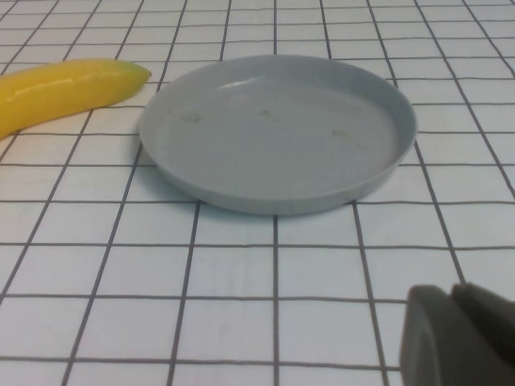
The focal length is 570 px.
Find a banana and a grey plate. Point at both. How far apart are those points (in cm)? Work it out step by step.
Banana: pixel (26, 93), depth ≈ 41.3 cm
Grey plate: pixel (276, 128), depth ≈ 42.3 cm
Offset in the image plane ≈ 18.1 cm
Depth offset = 42.3 − 41.3 = 1.0 cm
Straight-line distance = √(offset in the image plane² + depth offset²) = √(18.1² + 1.0²) = 18.1 cm
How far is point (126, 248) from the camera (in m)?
0.34
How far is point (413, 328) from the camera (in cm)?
11.3
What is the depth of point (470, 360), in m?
0.08
